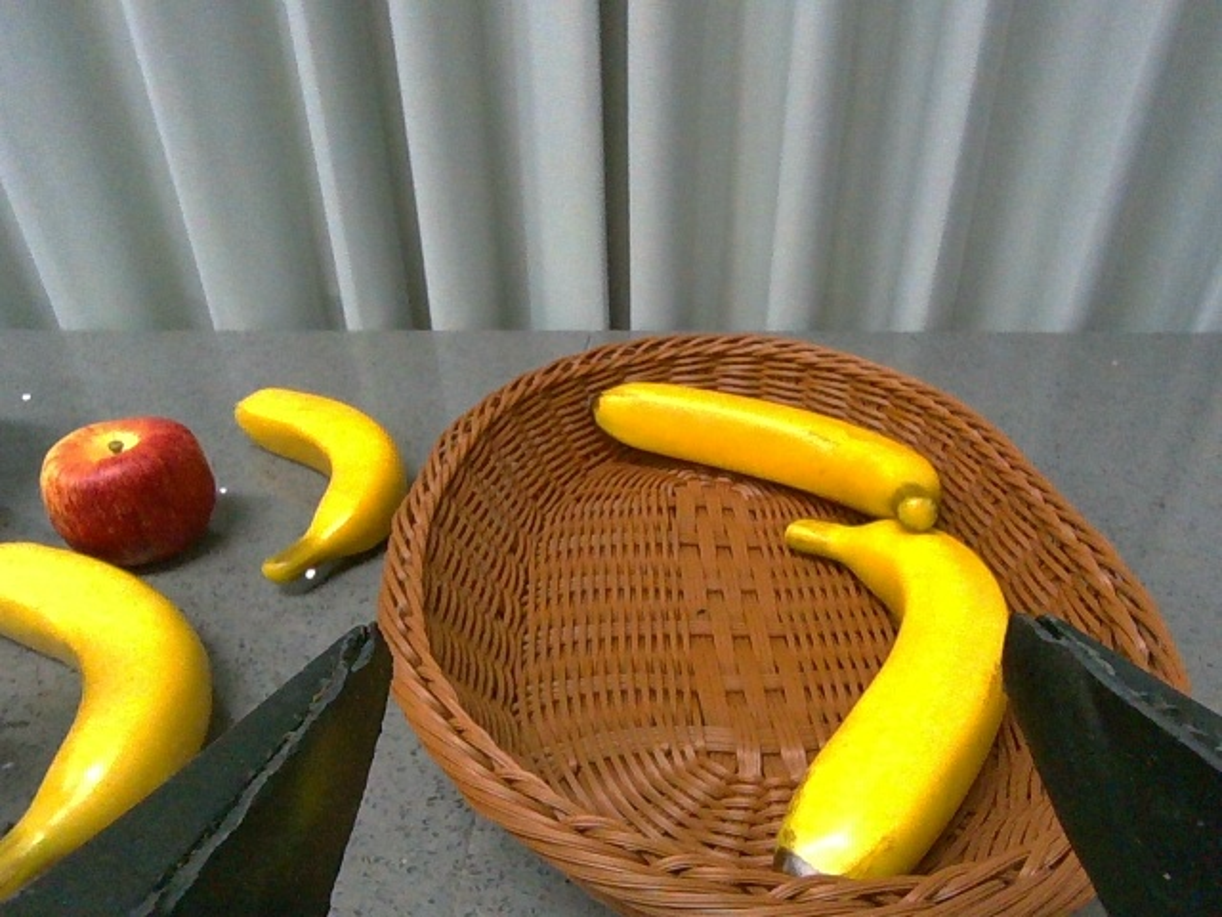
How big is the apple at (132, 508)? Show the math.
True span ≈ 7.0 cm
Opposite edges: (111, 421), (146, 562)
Apparent span = √((146 - 111)² + (562 - 421)²) = 145 px
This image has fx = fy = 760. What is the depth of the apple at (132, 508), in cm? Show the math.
Distance from the camera = focal length × true span / apparent span = 760 × 7.0 / 145 = 36.7 cm
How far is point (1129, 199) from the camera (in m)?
0.602
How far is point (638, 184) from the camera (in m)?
0.603
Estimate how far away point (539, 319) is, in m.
0.679
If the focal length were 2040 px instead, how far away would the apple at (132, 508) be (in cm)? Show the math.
Distance from the camera = focal length × true span / apparent span = 2040 × 7.0 / 145 = 98.5 cm
